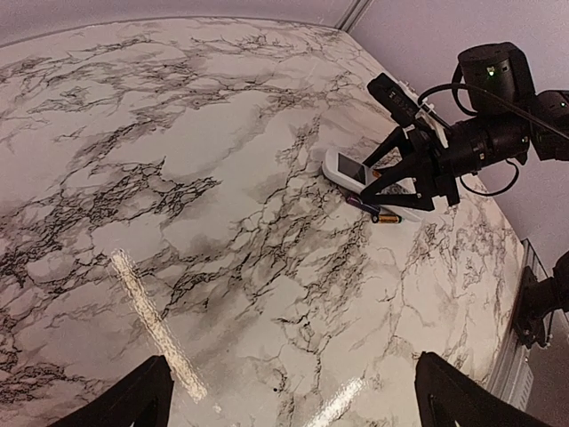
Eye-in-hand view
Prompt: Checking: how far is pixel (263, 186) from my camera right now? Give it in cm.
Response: Estimated at 29.3 cm.

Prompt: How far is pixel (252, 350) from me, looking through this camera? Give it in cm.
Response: That's 21.0 cm.

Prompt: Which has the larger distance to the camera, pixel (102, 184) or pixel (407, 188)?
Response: Pixel (407, 188), it's more distant.

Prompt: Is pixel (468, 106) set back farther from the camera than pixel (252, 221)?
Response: Yes

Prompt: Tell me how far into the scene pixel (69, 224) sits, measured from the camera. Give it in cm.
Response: It's 19.0 cm away.

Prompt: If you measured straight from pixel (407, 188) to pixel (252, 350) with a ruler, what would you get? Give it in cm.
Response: It comes to 27.3 cm.

